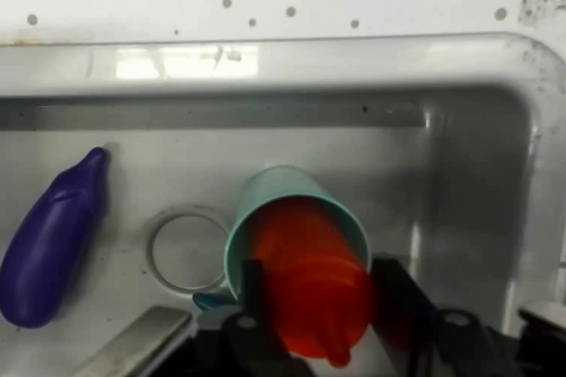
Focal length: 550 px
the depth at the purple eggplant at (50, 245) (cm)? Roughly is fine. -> Roughly 24 cm
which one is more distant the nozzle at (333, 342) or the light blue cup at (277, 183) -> The light blue cup
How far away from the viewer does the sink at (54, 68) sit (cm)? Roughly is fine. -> Roughly 17 cm
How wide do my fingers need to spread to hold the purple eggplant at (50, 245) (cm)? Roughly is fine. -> Roughly 3 cm
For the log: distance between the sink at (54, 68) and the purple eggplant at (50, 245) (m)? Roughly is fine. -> Roughly 0.10 m
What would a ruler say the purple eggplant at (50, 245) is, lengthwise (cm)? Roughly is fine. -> Roughly 9 cm
